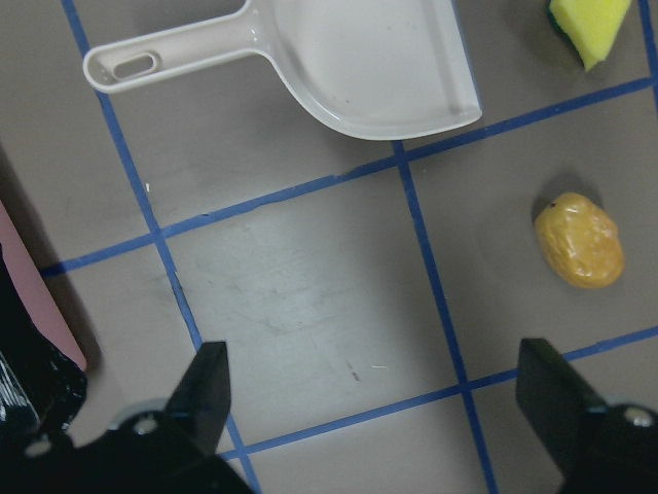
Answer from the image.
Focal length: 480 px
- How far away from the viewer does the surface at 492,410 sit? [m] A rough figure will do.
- Roughly 0.48 metres
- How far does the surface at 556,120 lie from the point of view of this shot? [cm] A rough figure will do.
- Roughly 45 centimetres
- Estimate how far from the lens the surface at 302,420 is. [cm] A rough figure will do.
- Roughly 47 centimetres
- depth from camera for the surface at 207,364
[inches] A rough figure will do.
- Roughly 5 inches
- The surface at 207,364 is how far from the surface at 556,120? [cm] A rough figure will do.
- Roughly 43 centimetres
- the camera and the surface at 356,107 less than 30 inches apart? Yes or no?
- Yes
